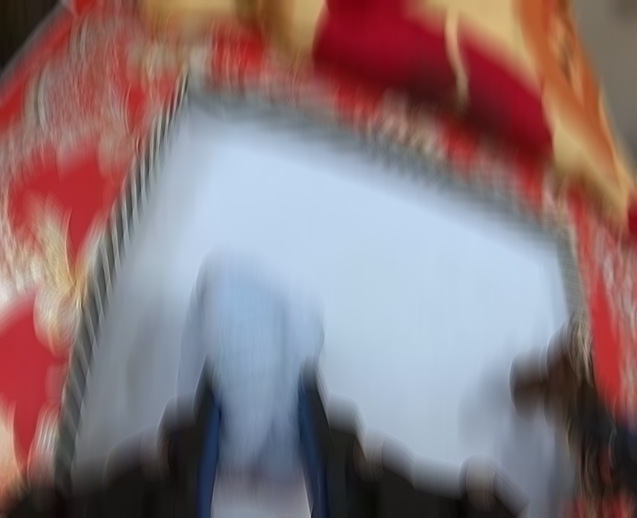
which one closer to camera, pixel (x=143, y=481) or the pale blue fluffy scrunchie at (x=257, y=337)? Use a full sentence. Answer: Between pixel (x=143, y=481) and the pale blue fluffy scrunchie at (x=257, y=337), the one that comes first in depth is pixel (x=143, y=481).
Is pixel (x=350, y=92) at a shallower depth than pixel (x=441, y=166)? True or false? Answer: False
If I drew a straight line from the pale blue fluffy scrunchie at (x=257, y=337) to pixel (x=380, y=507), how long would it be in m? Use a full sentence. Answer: The 3D distance between the pale blue fluffy scrunchie at (x=257, y=337) and pixel (x=380, y=507) comes to 0.07 m.
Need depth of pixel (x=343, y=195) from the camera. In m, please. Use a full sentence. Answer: Relative to the camera, pixel (x=343, y=195) sits at a depth of 0.24 m.
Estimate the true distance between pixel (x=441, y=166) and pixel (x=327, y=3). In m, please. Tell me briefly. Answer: Pixel (x=441, y=166) and pixel (x=327, y=3) are 0.18 m apart.
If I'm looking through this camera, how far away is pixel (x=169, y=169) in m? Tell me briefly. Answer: Pixel (x=169, y=169) sits 0.20 m from the camera.
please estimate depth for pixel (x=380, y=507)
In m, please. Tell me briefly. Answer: The camera's distance to pixel (x=380, y=507) comes out to 0.06 m.
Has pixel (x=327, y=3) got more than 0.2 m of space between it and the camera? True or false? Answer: True
